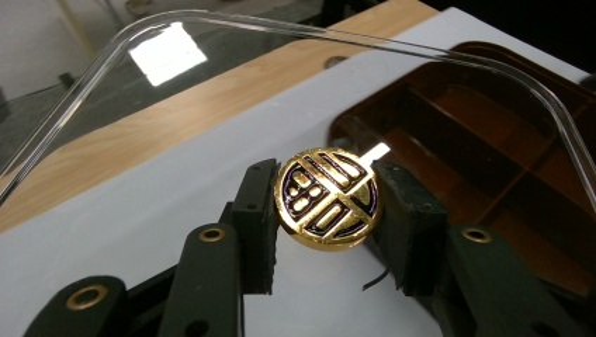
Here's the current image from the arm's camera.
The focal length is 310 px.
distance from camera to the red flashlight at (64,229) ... Not in frame
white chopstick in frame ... No
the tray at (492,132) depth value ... 32.6cm
